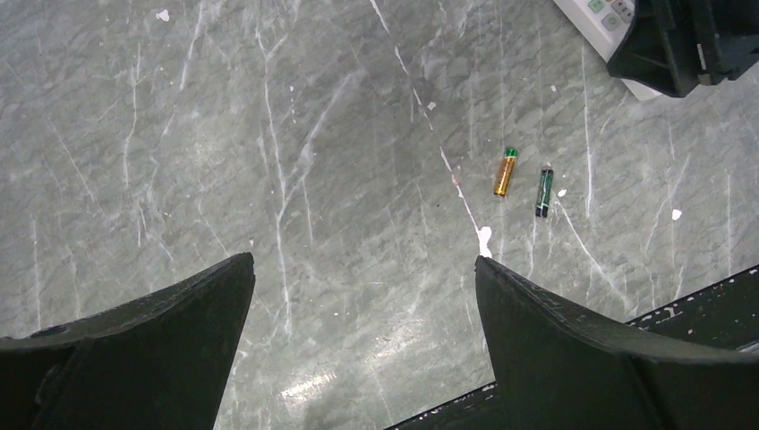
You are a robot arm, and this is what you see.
The lateral shift required before the jaws line up with the white remote control is 191 millimetres to the right.
The gold battery seen at (509, 156) lies to the gripper's right.
For the fingers to line up with the dark green battery seen at (546, 172), the hand should shift 154 millimetres to the right.
From where the picture was taken, the gold battery seen at (509, 156) is about 342 millimetres away.
The depth of the white remote control is 308 millimetres.
